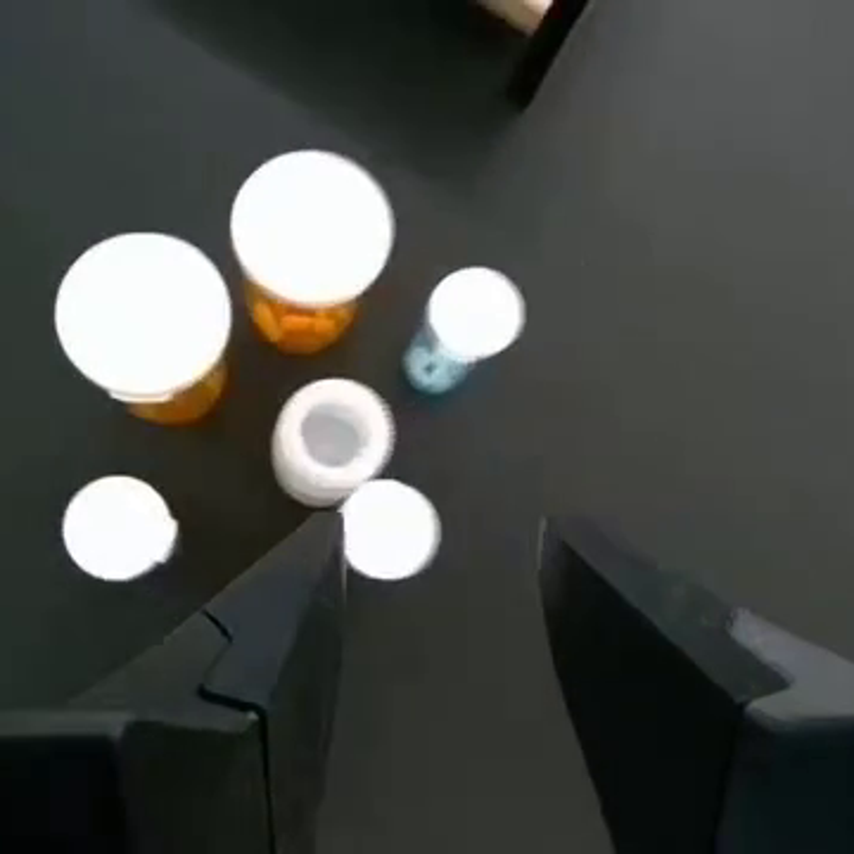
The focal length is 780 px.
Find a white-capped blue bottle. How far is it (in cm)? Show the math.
Location: (473, 321)
Edges: (430, 302), (486, 358)
Apparent size = sqrt((486 - 430)**2 + (358 - 302)**2) = 79 px
Actual size ~ 2.3 cm
Distance from the camera = focal length * actual size / apparent size = 780 * 2.3 / 79 = 22.7 cm
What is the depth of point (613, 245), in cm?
30.5
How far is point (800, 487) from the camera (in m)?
0.299
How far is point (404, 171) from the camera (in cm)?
29.7
